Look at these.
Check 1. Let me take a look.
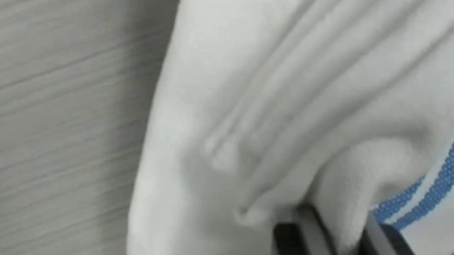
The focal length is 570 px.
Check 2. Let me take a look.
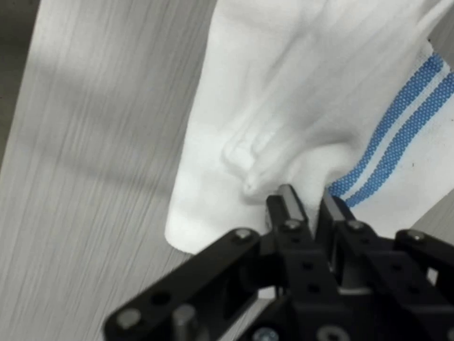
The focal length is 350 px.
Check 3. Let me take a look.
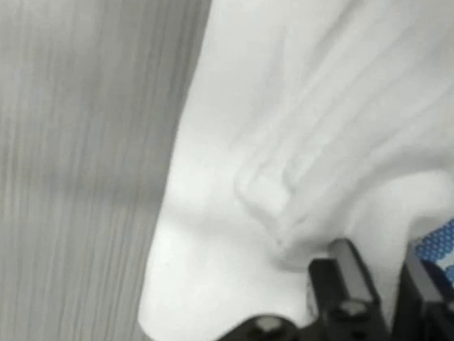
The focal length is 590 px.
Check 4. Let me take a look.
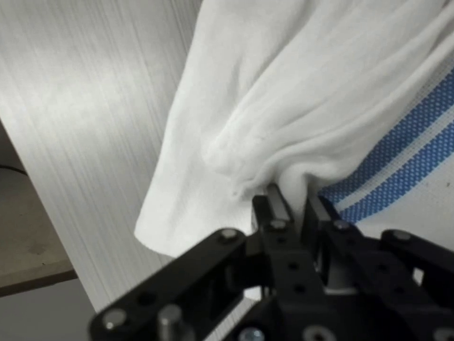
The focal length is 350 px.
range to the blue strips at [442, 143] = 16 centimetres
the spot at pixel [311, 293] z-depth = 9 centimetres
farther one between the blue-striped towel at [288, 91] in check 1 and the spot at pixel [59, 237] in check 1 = the spot at pixel [59, 237] in check 1
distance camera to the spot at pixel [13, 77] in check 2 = 102 centimetres
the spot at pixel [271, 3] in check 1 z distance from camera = 17 centimetres
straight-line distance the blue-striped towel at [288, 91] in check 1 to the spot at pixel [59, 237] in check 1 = 12 centimetres
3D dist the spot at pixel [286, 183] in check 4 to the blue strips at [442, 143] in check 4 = 7 centimetres
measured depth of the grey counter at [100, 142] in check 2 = 18 centimetres
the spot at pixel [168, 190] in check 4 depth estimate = 18 centimetres
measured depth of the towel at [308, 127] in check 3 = 17 centimetres
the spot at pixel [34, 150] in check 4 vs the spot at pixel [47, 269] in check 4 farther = the spot at pixel [47, 269] in check 4
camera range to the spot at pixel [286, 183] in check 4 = 15 centimetres
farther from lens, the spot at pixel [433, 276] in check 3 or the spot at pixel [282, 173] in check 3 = the spot at pixel [282, 173] in check 3
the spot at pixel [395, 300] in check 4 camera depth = 9 centimetres
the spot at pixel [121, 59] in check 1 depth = 20 centimetres
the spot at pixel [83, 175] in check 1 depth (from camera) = 22 centimetres
